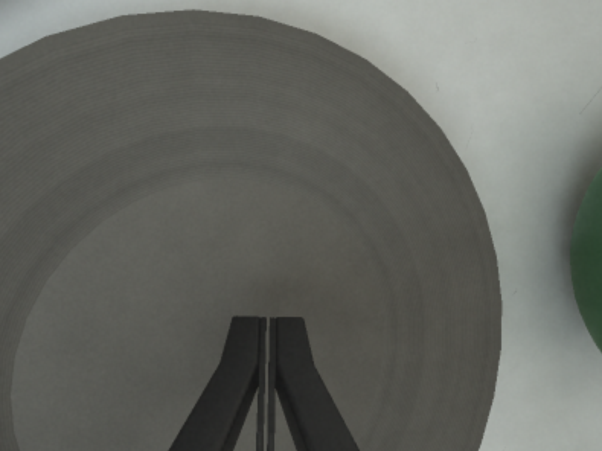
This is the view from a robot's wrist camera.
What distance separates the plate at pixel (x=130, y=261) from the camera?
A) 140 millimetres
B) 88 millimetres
A
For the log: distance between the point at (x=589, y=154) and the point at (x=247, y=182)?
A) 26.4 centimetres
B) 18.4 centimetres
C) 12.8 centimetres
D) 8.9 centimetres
B
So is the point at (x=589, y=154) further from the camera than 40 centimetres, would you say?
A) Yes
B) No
B
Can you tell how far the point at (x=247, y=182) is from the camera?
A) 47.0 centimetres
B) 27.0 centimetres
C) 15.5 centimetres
C
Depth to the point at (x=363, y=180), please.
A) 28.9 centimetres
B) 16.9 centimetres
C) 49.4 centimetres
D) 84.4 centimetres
B
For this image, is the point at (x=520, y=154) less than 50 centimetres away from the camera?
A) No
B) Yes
B
